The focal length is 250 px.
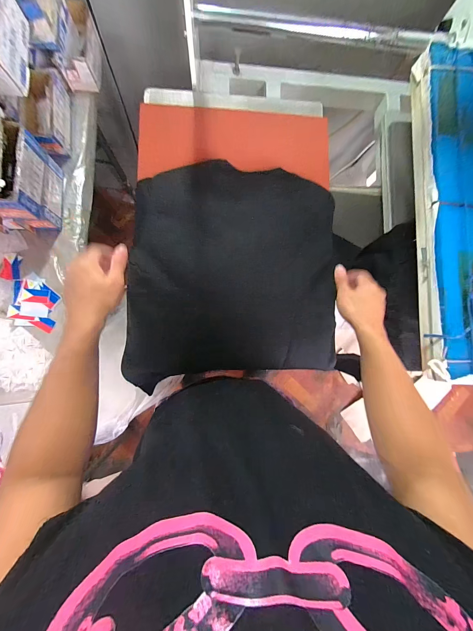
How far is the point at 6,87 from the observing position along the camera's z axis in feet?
1.496

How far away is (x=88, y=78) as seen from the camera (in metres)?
0.605

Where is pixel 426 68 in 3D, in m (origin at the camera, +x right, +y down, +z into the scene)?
(0.344, -0.448, 0.456)

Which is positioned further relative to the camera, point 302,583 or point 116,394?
point 116,394

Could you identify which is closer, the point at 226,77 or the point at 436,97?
the point at 436,97

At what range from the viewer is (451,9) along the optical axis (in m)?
0.554

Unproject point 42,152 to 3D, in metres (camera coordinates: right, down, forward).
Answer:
(-0.416, -0.349, 0.541)

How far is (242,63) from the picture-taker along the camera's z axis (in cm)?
68.4

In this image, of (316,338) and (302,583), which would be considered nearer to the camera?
(302,583)

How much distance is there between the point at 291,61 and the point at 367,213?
1.624 ft

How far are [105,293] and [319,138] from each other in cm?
55.4

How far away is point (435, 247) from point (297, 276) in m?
0.231

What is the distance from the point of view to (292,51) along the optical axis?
0.703 metres

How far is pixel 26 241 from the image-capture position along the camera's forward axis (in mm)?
608

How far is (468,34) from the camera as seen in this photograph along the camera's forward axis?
507 mm

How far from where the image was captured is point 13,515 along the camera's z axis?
26.2 cm

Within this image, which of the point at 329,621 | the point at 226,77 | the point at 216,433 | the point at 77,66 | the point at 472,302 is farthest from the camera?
the point at 226,77

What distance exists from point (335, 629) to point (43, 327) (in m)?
0.710

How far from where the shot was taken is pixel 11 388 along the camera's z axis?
580mm

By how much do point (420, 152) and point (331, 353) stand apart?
1.349ft

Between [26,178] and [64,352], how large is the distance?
0.387m

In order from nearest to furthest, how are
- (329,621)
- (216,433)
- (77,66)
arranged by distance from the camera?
(329,621) < (216,433) < (77,66)

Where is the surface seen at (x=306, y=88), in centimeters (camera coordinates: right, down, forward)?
(19.1, -61.7, 68.6)
